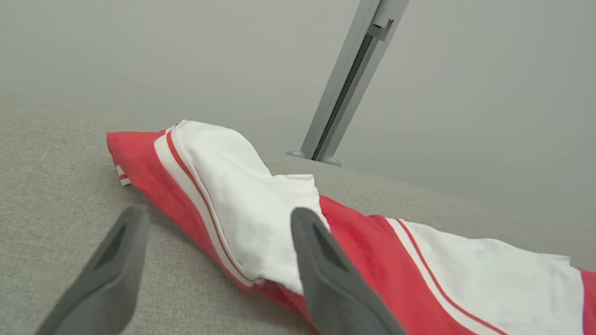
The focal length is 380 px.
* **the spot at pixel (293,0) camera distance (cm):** 61.7
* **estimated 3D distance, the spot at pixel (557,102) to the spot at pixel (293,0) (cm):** 53.1
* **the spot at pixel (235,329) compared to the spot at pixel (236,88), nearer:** spot at pixel (235,329)
